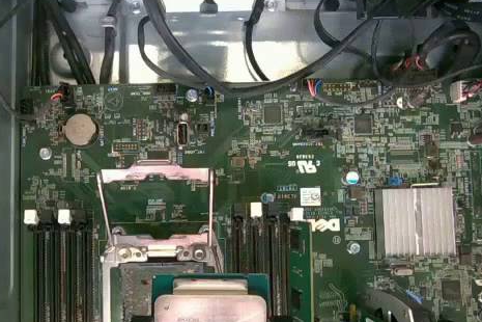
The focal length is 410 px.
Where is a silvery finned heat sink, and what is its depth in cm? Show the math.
Position in the image: (416, 220)
Endpoints: (376, 223), (454, 219)
Size in pixels = √((454 - 376)² + (223 - 219)²) = 78 px
Real size ≈ 4.6 cm
Distance = focal length · real size / size in pixels = 410 · 4.6 / 78 = 24.2 cm
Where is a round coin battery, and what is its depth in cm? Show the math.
Position in the image: (78, 131)
Endpoints: (68, 117), (93, 142)
Size in pixels = √((93 - 68)² + (142 - 117)²) = 35 px
Real size ≈ 2.2 cm
Distance = focal length · real size / size in pixels = 410 · 2.2 / 35 = 25.8 cm
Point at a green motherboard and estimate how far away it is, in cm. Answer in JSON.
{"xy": [346, 159], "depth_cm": 26.2}
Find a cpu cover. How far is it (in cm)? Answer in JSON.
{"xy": [156, 172], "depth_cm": 26.2}
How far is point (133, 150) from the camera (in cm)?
26.3
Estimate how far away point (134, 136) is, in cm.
26.4
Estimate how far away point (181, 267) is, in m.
0.255
